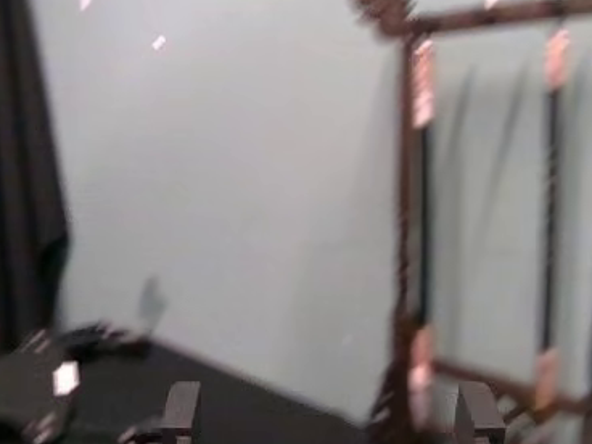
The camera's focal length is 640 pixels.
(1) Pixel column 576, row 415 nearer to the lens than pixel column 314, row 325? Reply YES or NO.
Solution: YES
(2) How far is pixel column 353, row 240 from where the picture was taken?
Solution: 566 millimetres
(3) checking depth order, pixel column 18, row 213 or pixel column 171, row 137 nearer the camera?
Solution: pixel column 171, row 137
